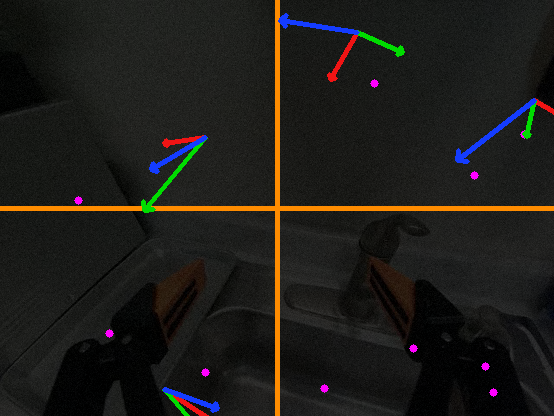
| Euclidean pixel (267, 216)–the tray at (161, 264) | 10 inches |
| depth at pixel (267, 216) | 17 inches |
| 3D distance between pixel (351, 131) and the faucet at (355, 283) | 9 inches |
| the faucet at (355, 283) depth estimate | 12 inches |
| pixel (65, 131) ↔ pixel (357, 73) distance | 17 inches |
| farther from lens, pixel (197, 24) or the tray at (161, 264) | The tray at (161, 264) |
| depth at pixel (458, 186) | 12 inches |
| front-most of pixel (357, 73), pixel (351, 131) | Pixel (357, 73) |
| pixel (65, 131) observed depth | 12 inches |
